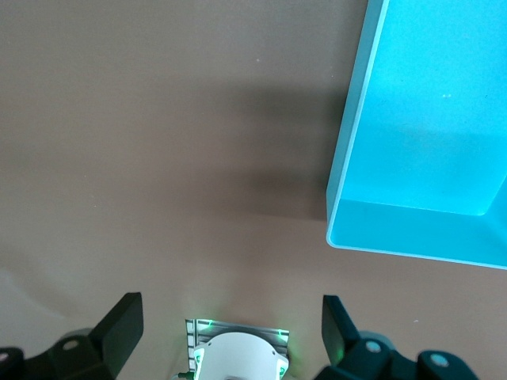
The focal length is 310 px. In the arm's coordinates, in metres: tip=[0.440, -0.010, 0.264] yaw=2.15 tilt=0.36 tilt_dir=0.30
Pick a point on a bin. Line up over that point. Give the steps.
Bin: at (428, 119)
Spot straight below the gripper: (265, 146)
Error right in the picture ~ 0.196 m
Error up in the picture ~ 0.039 m
Picture right, in the arm's axes = (cos(yaw), sin(yaw)) = (cos(2.15), sin(2.15)) = (-0.547, 0.837)
Picture up, in the arm's axes = (-sin(yaw), cos(yaw)) = (-0.837, -0.547)
Move = error right * picture right + error up * picture up = 0.196 * (-0.547, 0.837) + 0.039 * (-0.837, -0.547) = (-0.140, 0.143) m
Target = tip + move = (0.440, -0.010) + (-0.140, 0.143) = (0.300, 0.133) m
Distance to move = sqrt((-0.140)**2 + 0.143**2) = 0.200 m
Lined up before the move (within 0.02 m)? 0.200 >= 0.02, so no
